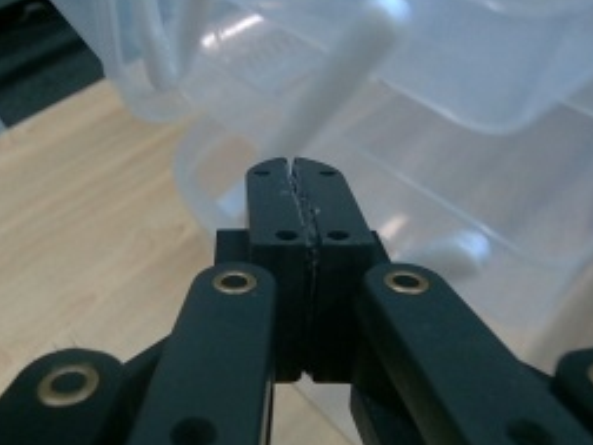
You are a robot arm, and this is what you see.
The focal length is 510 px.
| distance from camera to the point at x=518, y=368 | 0.06 m |
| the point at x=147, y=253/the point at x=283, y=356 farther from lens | the point at x=147, y=253 |
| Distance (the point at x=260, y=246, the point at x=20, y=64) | 1.90 m |
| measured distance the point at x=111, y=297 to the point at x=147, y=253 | 0.03 m |
